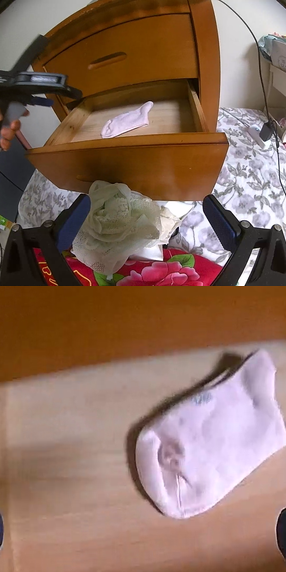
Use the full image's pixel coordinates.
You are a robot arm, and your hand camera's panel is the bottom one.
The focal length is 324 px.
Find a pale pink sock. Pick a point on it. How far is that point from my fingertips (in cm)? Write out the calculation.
Where the fingertips would meet: at (137, 498), depth ≈ 13.1 cm
Pale pink sock: at (211, 441), depth ≈ 24.9 cm
Forward = object depth - fingertip depth = 24.9 - 13.1 = 11.8 cm
Right of the fingertips ≈ 5.8 cm
Down from the fingertips ≈ -1.3 cm
Total distance = √(forward² + right² + down²) = √(11.8² + 5.8² + (-1.3)²) = 13.2 cm
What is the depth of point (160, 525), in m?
0.240
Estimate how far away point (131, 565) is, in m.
0.226
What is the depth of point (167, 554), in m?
0.229
